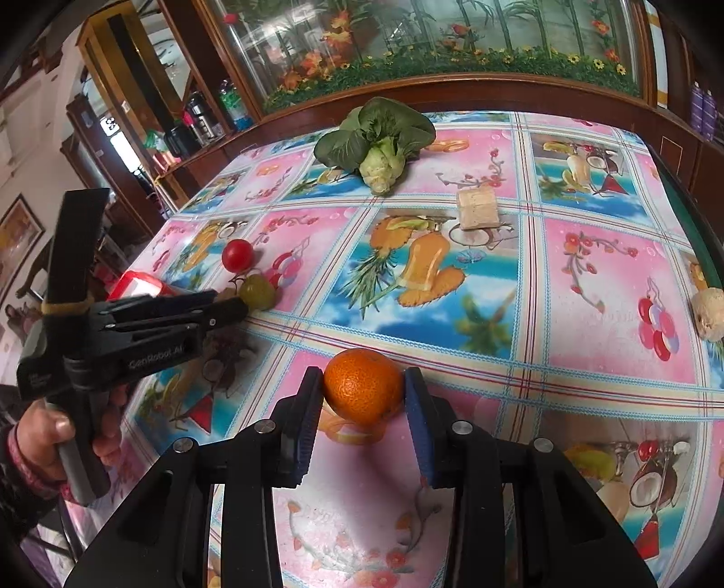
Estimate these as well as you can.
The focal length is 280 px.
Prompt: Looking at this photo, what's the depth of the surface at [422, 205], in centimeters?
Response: 22.3 centimeters

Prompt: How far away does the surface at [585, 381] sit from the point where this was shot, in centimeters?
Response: 10.2 centimeters

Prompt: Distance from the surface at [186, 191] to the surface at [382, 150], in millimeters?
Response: 2125 millimeters

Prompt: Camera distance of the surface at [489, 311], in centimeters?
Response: 14.5 centimeters

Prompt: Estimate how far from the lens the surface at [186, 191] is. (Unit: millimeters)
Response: 1715 millimeters

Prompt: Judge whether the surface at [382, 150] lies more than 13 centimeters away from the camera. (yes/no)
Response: Yes

